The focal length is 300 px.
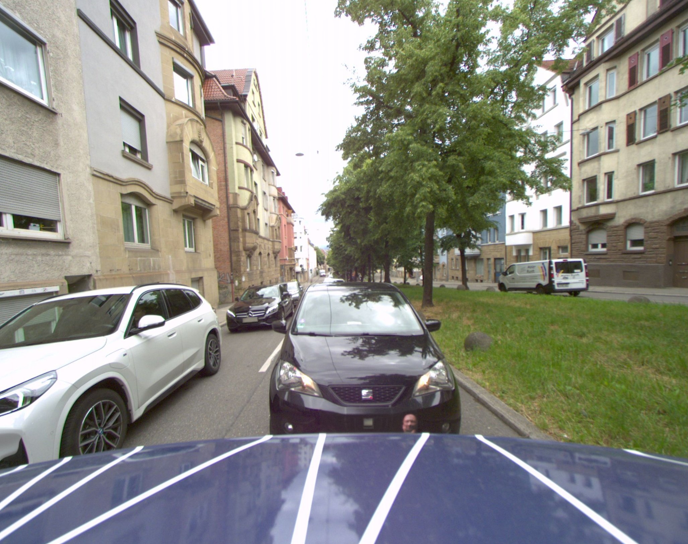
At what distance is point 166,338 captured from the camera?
3.76 m

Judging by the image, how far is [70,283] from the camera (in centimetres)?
754

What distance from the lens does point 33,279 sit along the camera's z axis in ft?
20.7

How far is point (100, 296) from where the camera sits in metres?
8.17

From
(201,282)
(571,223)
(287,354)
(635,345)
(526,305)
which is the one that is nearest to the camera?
(287,354)

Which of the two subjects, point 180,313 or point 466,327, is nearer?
point 180,313

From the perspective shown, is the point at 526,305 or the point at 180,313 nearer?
the point at 180,313

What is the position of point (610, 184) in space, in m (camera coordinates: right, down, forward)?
(19.31, -6.32, 24.05)

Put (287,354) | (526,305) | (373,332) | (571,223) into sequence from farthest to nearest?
1. (571,223)
2. (526,305)
3. (373,332)
4. (287,354)

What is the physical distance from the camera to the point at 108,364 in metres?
2.74

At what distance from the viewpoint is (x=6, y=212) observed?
595 cm

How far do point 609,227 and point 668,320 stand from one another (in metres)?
17.9

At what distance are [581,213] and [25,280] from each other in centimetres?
2921

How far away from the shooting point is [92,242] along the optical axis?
8.10 metres

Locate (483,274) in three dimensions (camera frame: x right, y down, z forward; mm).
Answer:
(16870, 306, 39045)

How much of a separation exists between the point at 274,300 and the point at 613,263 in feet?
74.2

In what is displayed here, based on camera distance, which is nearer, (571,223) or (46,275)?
(46,275)

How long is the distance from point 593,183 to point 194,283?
2815 cm

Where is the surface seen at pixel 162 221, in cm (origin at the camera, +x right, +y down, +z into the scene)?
(-733, -200, 1178)

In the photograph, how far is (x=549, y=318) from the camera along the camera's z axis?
812 centimetres

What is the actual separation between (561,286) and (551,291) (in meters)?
0.59

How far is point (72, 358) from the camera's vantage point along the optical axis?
2.74 meters

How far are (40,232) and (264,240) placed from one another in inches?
920
